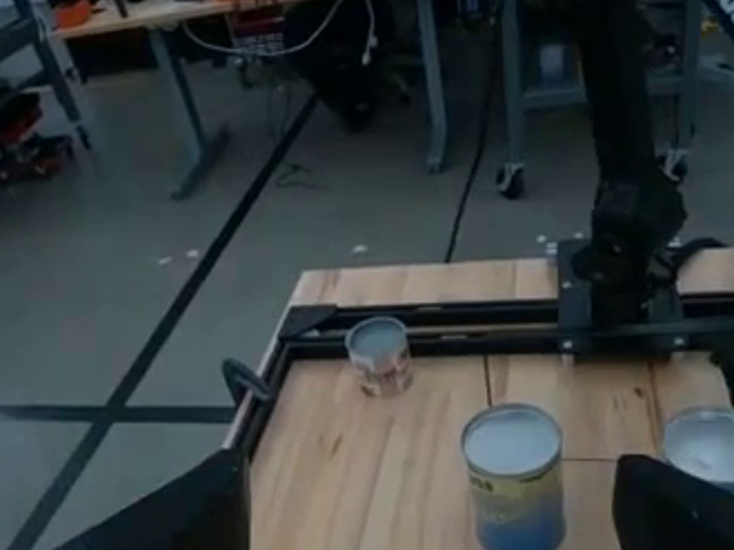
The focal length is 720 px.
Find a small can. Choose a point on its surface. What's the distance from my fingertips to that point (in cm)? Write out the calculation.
Where the fingertips would meet: at (452, 494), depth ≈ 11.0 cm
Small can: at (377, 348), depth ≈ 75.2 cm
Ahead = object depth − fingertip depth = 75.2 − 11.0 = 64.2 cm
Right of the fingertips ≈ -1.9 cm
Down from the fingertips ≈ -4.0 cm
Distance = √(ahead² + right² + down²) = √(64.2² + (-1.9)² + (-4.0)²) = 64.4 cm
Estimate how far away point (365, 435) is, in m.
0.729
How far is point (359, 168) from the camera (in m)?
3.406
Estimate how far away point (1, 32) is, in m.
3.681
